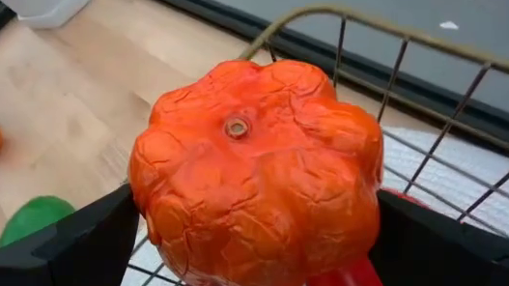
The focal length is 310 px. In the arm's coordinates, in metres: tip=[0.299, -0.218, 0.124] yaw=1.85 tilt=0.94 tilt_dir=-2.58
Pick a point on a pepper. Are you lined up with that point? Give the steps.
Pepper: at (260, 175)
Spot straight below the gripper: (244, 195)
Gap right in the picture ≈ 0.012 m
Gap up in the picture ≈ -0.006 m (measured in the arm's xy plane; from this camera angle, the point appears above the landing spot)
Picture right, in the arm's axes = (cos(yaw), sin(yaw)) = (cos(1.85), sin(1.85)) = (-0.276, 0.961)
Picture up, in the arm's axes = (-sin(yaw), cos(yaw)) = (-0.961, -0.276)
Move = gap right × picture right + gap up × picture up = 0.012 × (-0.276, 0.961) + (-0.006) × (-0.961, -0.276) = (0.002, 0.013) m
Goal = tip + move = (0.299, -0.218) + (0.002, 0.013) = (0.301, -0.205) m
Distance to move = √(0.002² + 0.013²) = 0.013 m
Lined up (within 0.02 m)? 0.013 < 0.02, so yes
